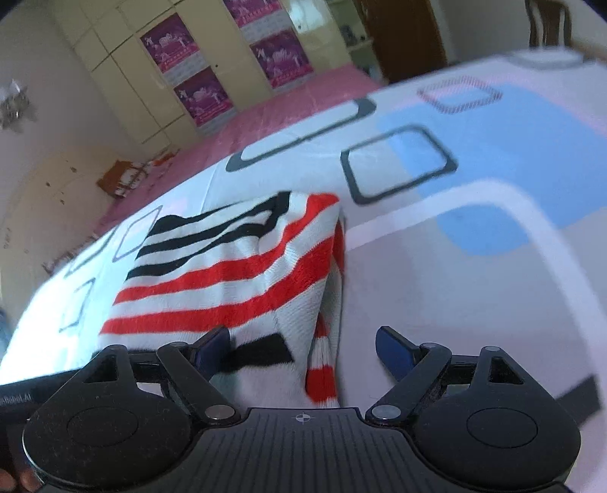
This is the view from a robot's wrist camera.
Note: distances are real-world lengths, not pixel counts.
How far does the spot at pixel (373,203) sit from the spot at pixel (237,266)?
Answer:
Roughly 13 cm in a straight line.
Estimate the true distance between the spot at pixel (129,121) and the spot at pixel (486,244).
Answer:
I get 283 cm.
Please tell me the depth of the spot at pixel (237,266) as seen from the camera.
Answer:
Roughly 18 cm.
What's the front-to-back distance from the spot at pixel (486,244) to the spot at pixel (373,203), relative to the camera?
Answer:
Roughly 7 cm farther from the camera.
